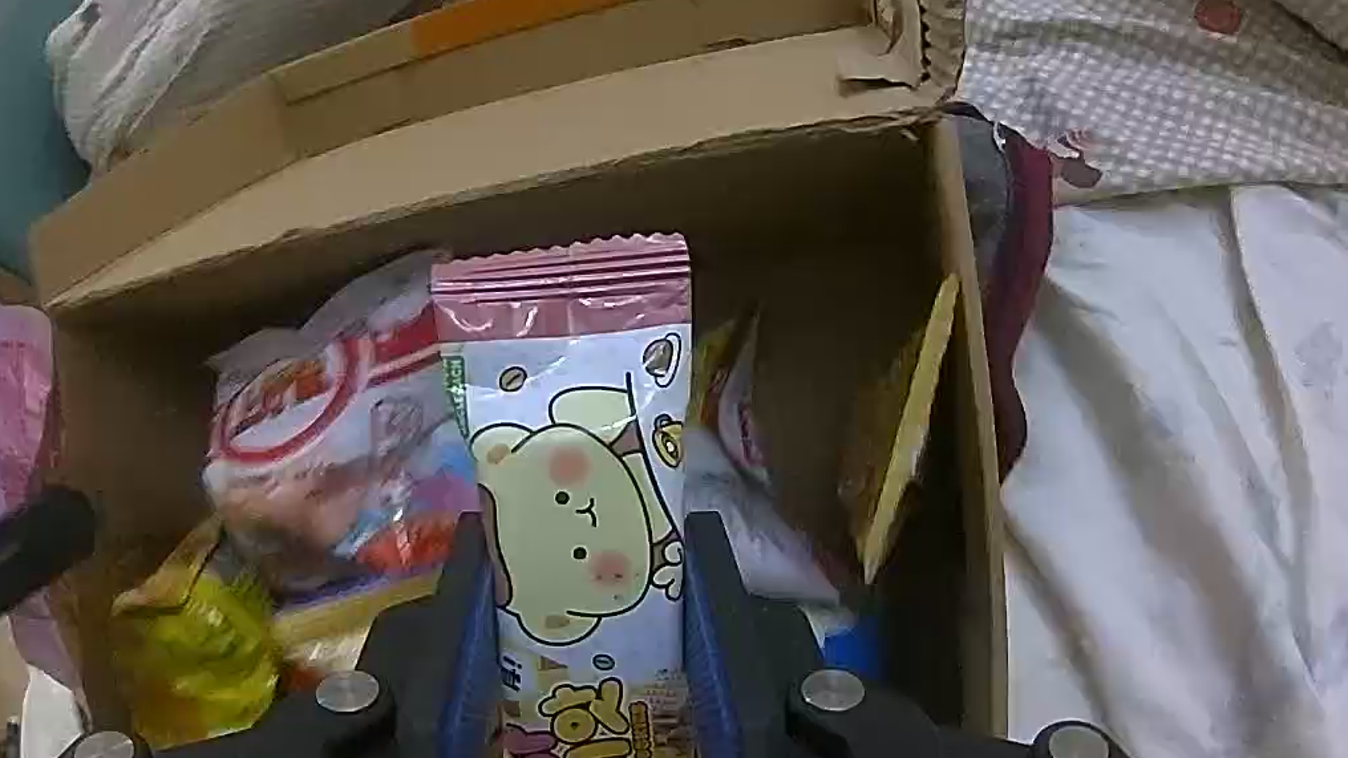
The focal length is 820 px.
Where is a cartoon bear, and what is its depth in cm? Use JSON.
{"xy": [582, 535], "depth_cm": 11.9}
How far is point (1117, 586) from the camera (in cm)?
20.3
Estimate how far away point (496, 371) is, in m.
0.122
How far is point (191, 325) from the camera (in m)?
0.269
